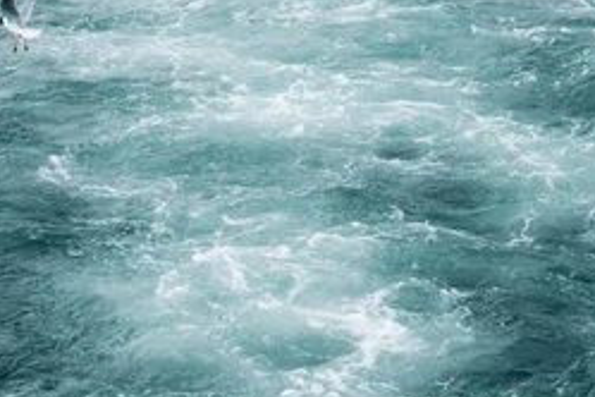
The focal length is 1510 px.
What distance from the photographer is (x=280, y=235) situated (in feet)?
224

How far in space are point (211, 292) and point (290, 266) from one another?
12.5ft

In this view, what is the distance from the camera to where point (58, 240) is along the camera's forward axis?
68.3 metres

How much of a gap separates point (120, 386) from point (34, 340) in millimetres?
4842

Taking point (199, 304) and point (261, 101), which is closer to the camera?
point (199, 304)

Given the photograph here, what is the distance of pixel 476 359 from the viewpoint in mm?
61282

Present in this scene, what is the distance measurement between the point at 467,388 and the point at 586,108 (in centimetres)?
2244

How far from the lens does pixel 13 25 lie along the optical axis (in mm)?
59927

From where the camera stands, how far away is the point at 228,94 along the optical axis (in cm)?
7807

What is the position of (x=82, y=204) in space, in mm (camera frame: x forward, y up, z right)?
(70449, -273, -9991)

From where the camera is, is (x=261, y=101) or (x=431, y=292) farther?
(x=261, y=101)

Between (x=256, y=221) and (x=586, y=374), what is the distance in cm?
1685

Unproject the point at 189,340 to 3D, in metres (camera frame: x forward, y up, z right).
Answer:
(62.10, -5.78, -4.38)

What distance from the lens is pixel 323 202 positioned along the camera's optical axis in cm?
7016

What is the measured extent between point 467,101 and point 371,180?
876 cm

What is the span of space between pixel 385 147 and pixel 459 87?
7037 millimetres

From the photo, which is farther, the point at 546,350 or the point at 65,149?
the point at 65,149

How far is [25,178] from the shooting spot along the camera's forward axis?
7232 centimetres

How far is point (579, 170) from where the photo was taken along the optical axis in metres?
72.1

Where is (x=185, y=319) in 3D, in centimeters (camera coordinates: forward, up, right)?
(6328, -501, -467)

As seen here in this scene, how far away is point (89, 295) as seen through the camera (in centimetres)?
6488
